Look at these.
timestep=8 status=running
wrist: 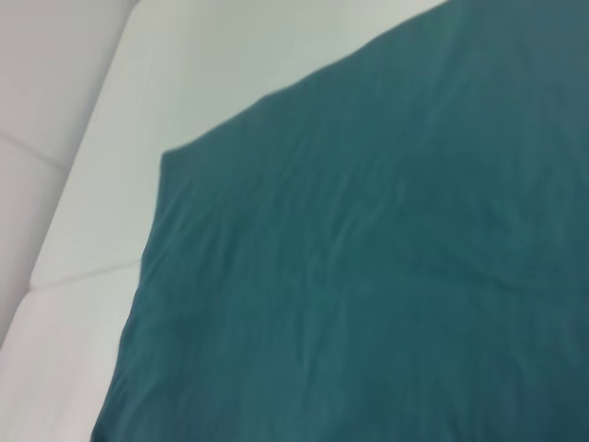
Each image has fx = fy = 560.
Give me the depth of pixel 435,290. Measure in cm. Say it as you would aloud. Thirty-eight centimetres
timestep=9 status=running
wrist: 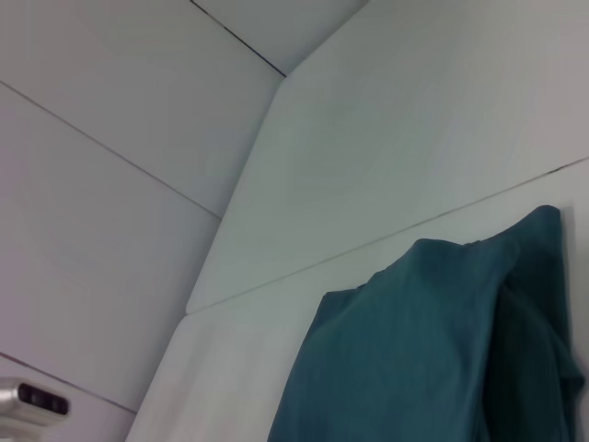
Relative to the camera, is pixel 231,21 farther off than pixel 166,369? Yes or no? Yes
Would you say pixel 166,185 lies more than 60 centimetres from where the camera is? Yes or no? Yes
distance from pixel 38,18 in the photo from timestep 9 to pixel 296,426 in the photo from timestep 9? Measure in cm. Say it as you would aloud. Eighty-four centimetres
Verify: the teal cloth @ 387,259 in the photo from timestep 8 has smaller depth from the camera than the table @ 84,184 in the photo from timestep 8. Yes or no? Yes
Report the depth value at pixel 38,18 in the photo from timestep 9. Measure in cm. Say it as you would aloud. Ninety-six centimetres
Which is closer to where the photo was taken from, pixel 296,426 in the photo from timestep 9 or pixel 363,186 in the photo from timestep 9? Pixel 296,426 in the photo from timestep 9
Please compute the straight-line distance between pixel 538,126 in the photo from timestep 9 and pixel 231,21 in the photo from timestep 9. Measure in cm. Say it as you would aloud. Eighty-four centimetres
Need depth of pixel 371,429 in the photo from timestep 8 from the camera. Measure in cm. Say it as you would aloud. Thirty-six centimetres
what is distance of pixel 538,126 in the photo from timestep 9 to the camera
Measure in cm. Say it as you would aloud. Forty-eight centimetres
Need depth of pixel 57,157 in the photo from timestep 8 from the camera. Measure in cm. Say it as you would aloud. Ninety-five centimetres
